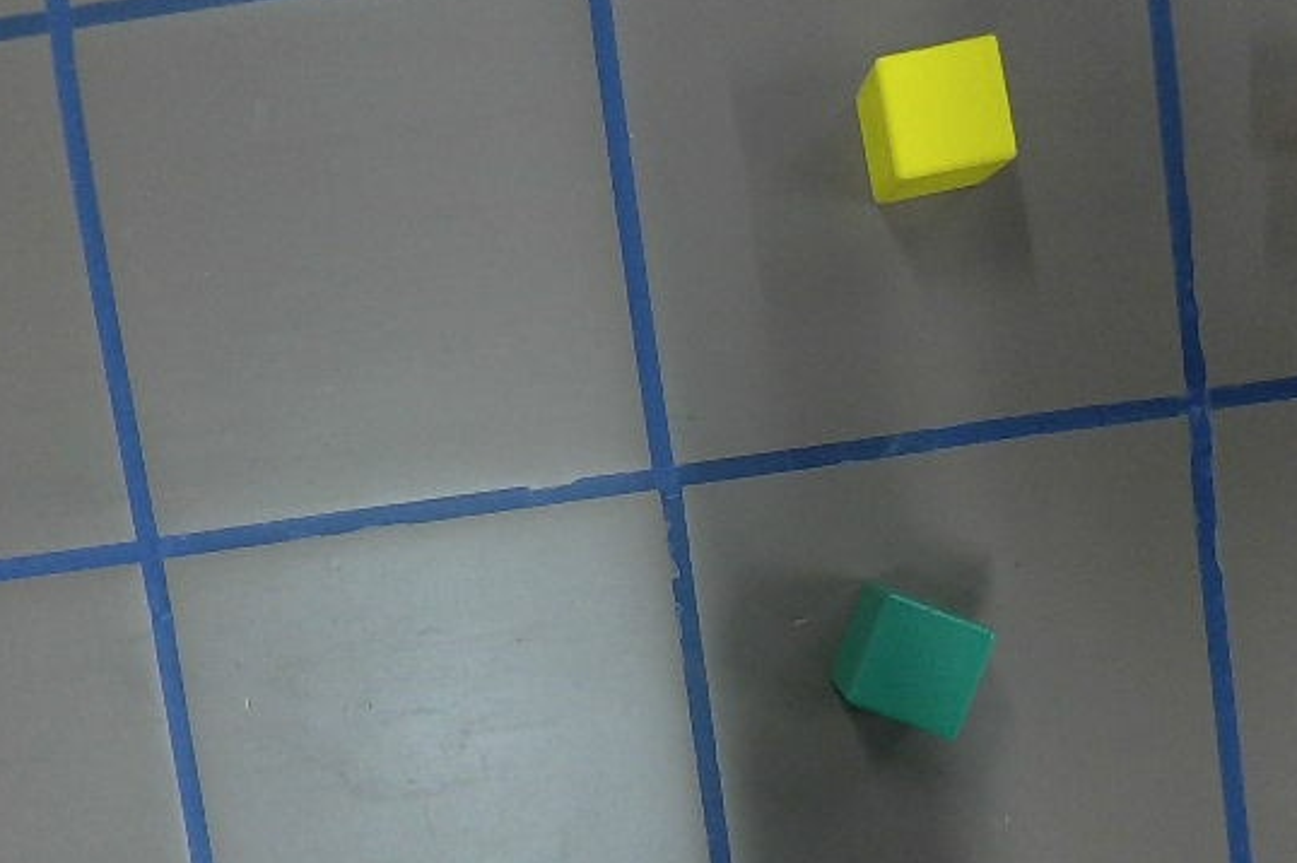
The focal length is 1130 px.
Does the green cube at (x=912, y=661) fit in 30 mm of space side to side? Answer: no
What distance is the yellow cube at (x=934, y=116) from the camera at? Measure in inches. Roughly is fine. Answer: Along the camera's viewing axis, the yellow cube at (x=934, y=116) is 18 in out.
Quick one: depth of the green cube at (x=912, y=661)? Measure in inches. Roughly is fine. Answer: Measured from the camera, the green cube at (x=912, y=661) is 18 in away.
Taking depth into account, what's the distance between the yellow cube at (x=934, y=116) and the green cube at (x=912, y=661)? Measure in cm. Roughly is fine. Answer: From the yellow cube at (x=934, y=116) to the green cube at (x=912, y=661) it is 22 cm.
